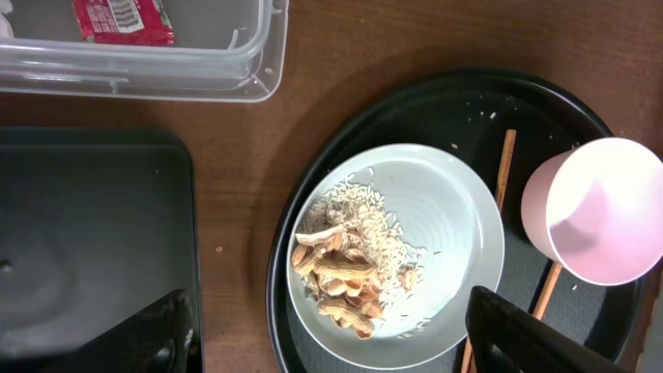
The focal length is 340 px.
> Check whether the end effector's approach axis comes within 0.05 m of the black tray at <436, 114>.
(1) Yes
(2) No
2
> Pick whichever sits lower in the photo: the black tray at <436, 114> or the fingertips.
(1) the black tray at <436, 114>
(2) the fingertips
2
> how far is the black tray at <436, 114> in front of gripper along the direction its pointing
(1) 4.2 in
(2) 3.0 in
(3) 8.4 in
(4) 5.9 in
3
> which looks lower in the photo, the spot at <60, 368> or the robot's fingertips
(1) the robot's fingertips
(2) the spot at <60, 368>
2
